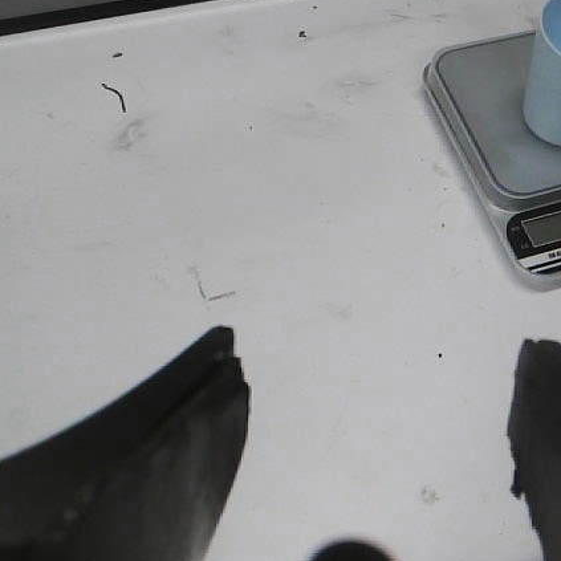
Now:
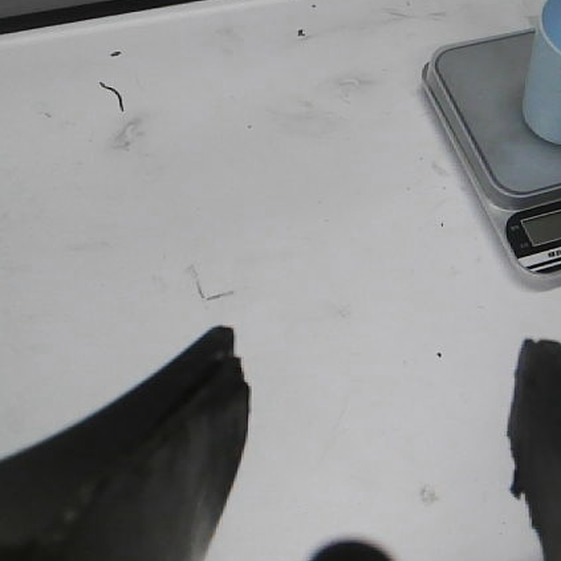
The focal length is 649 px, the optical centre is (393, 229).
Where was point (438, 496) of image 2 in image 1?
[439, 497]
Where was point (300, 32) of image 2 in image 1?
[301, 33]
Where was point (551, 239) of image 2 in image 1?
[551, 240]
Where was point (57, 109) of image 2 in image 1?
[59, 110]
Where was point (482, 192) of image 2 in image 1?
[482, 193]
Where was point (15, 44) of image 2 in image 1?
[17, 45]
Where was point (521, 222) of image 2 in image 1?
[522, 223]
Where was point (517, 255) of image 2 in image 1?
[518, 256]
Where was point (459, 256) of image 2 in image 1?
[460, 257]
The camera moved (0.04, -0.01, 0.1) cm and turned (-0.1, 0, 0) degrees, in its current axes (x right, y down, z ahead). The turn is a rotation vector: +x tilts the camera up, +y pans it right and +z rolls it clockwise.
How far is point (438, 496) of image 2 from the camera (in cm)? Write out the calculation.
Match in image 1: (439, 497)
Lens distortion: small
Corrected for the turn = (439, 497) rotated by (0.1, 0, 0) degrees = (439, 496)
Disparity in x = 439 - 438 = 1 px, too small to triangulate
Depth ≈ 35.8 cm
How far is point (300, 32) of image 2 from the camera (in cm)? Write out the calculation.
Match in image 1: (301, 33)
Lens distortion: small
Corrected for the turn = (301, 33) rotated by (0.1, 0, 0) degrees = (301, 32)
Disparity in x = 301 - 300 = 1 px, too small to triangulate
Depth ≈ 54.6 cm
